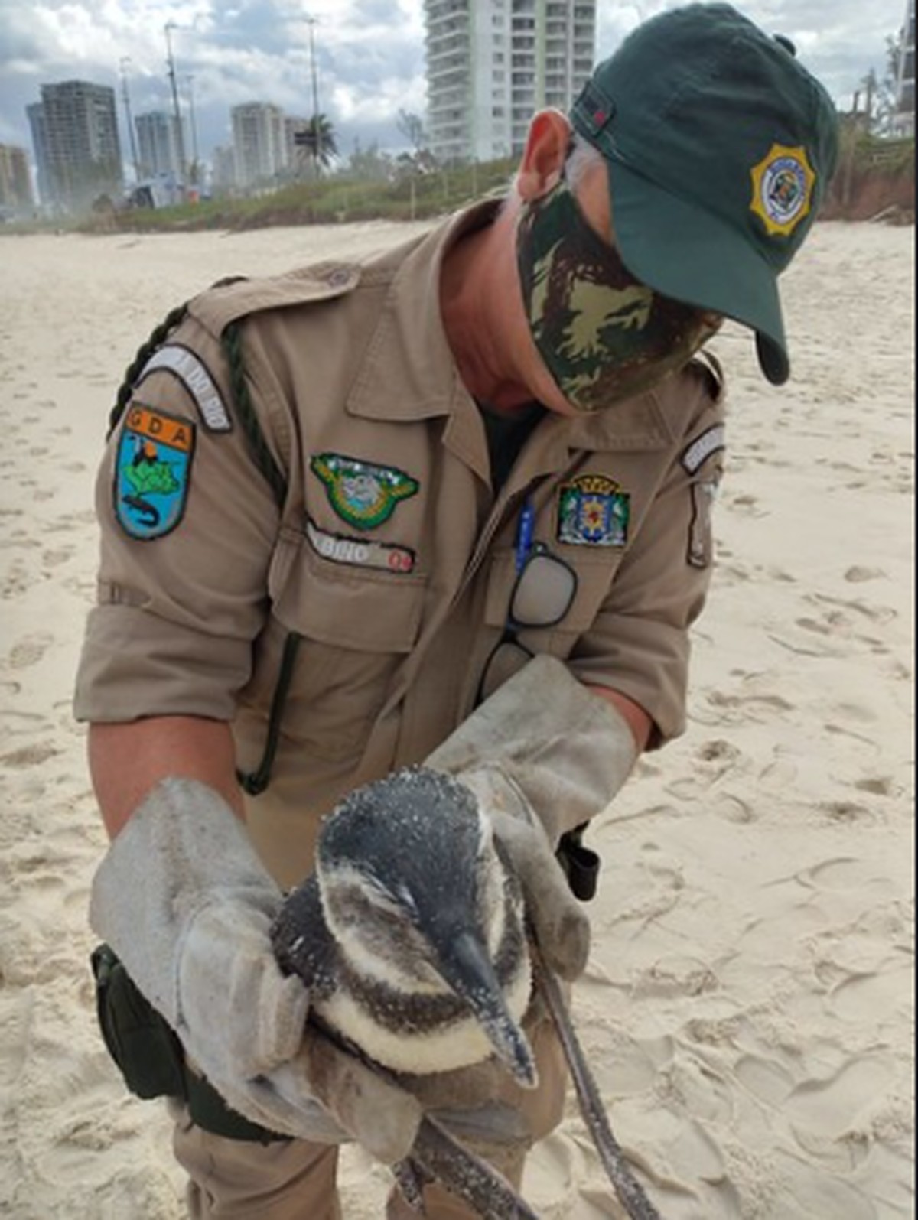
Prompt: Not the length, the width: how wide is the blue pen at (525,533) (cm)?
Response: 1.2 cm

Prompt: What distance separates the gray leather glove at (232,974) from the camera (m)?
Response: 1.144 m

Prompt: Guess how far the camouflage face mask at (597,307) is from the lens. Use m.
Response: 1.276 m

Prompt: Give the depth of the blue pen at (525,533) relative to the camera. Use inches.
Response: 54.6 in

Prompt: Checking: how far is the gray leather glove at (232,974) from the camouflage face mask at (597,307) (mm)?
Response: 545 mm

